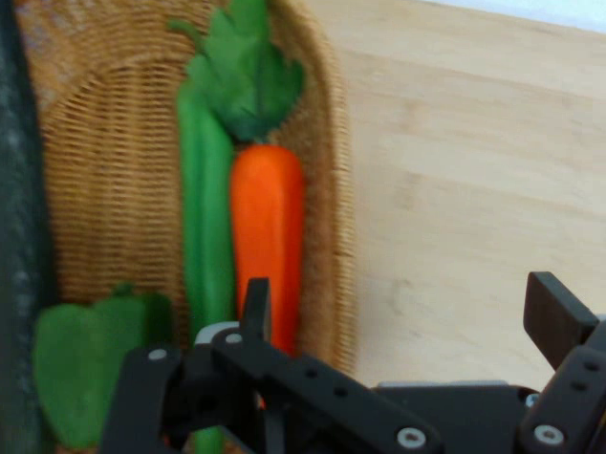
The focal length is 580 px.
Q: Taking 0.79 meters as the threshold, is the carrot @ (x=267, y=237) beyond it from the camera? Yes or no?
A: no
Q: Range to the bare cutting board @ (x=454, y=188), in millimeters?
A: 362 millimeters
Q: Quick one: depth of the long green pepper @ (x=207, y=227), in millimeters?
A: 333 millimeters
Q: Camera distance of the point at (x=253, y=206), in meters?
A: 0.326 meters
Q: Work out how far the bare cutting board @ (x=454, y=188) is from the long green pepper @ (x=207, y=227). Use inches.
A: 6.1 inches
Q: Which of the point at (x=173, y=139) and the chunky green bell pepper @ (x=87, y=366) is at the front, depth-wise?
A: the chunky green bell pepper @ (x=87, y=366)
